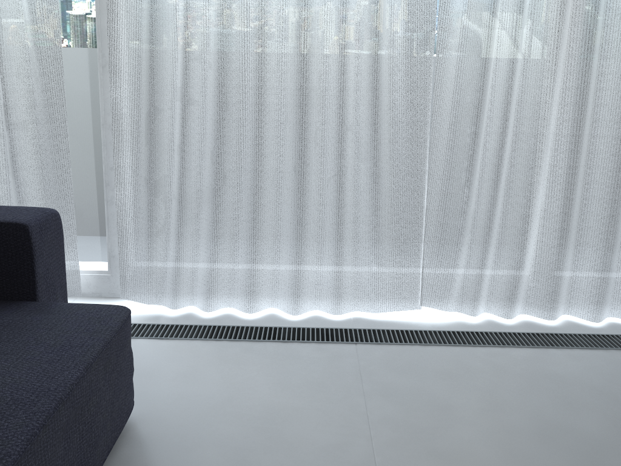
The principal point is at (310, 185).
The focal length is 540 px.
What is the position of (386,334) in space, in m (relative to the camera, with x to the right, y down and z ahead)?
(0.26, 0.52, 1.87)

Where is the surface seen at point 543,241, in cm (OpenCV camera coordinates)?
(86, 21, 197)

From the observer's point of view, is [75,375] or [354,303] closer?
[75,375]

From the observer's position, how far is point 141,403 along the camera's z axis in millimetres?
1435

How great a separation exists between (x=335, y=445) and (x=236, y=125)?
1.08 m

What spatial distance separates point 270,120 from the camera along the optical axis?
1883 mm

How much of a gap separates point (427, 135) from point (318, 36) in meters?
0.51

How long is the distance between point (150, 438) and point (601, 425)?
115cm

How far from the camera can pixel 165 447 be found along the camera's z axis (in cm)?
127

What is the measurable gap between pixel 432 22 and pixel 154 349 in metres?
1.42

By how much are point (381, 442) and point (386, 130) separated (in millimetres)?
1006

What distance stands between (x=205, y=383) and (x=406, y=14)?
1326 millimetres

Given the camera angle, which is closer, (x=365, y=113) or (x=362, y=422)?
(x=362, y=422)

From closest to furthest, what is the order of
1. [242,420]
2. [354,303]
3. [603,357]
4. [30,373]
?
[30,373] → [242,420] → [603,357] → [354,303]

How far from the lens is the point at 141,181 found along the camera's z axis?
1.92m

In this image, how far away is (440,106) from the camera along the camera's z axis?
1864 millimetres

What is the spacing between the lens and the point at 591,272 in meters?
1.97

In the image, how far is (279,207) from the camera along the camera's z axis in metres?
1.97

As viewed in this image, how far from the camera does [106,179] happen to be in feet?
6.72

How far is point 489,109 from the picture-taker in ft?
6.21

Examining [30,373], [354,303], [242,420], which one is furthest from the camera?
[354,303]

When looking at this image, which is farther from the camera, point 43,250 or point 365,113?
point 365,113

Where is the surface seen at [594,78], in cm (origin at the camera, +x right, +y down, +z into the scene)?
(99, -37, 187)
